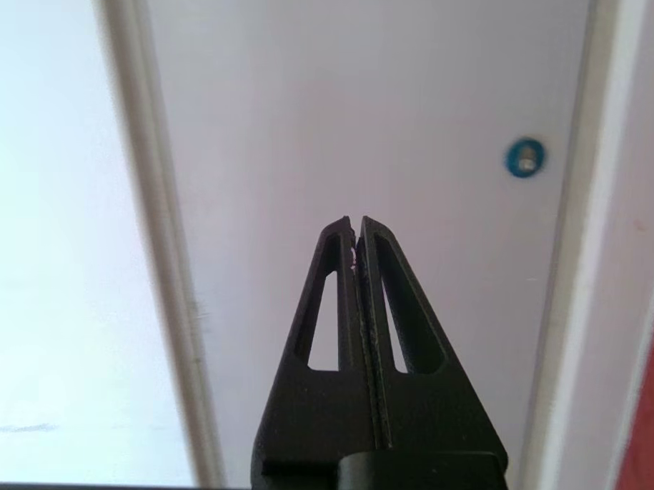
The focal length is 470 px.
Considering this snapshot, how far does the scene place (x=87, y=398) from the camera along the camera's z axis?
2.357 feet

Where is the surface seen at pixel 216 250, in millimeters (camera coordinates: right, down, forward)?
(-156, 7, 648)

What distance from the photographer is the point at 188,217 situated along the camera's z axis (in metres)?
0.63

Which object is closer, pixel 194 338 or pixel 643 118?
pixel 643 118

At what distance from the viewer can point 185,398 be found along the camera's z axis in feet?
2.33

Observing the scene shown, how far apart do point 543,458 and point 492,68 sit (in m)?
0.60

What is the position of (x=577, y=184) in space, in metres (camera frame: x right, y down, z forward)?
(0.313, -0.076, 0.593)

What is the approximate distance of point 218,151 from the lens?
0.60m

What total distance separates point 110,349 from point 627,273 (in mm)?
719

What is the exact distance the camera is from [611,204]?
0.59 metres

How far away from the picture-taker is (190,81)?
566 mm

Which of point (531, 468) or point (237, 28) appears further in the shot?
point (531, 468)

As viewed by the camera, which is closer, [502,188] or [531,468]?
[502,188]

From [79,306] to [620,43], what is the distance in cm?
76.6

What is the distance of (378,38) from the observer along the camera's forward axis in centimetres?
54.2

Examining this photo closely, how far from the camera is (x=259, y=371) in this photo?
0.72 m

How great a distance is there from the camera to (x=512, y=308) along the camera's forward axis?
25.81 inches

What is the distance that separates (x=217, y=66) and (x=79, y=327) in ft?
1.39

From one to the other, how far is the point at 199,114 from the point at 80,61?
5.75 inches

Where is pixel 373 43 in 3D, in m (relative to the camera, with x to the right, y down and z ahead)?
(0.053, -0.234, 0.544)

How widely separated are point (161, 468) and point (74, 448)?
0.494 feet
